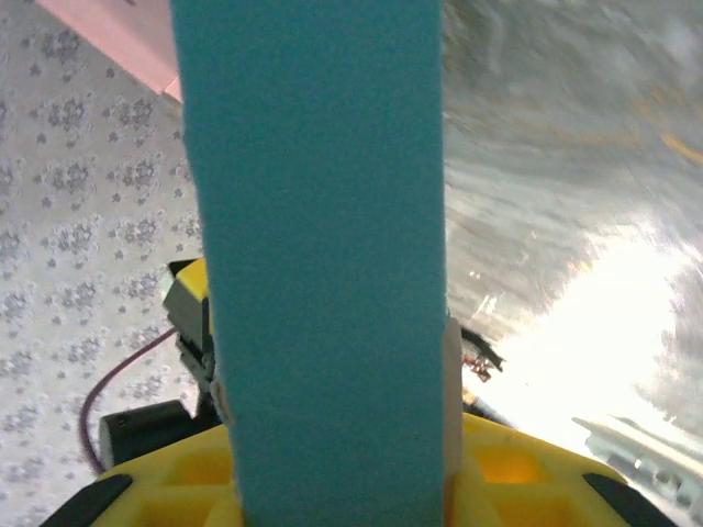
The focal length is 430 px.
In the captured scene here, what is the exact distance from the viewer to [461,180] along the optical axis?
198 mm

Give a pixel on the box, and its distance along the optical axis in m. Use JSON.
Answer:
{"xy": [319, 242], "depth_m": 0.055}

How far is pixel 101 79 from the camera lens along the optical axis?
1.943 ft

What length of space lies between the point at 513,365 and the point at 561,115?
14.01 inches

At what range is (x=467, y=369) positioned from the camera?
54.1 centimetres

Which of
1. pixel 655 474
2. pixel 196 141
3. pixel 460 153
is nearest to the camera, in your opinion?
pixel 196 141

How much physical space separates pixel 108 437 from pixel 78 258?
0.400 m

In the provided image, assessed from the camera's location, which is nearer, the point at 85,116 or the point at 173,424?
the point at 173,424

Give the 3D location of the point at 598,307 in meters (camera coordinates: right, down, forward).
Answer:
(0.120, 0.021, 0.208)

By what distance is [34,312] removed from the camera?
61.4cm

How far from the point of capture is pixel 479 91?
141 mm

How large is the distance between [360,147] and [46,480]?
0.849m

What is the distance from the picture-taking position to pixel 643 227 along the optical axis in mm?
141

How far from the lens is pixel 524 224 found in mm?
191

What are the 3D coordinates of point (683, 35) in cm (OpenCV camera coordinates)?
(6.8, -4.7, 8.7)

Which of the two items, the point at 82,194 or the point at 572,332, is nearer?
the point at 572,332

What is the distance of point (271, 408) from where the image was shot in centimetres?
5.8

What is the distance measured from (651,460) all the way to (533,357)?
114mm
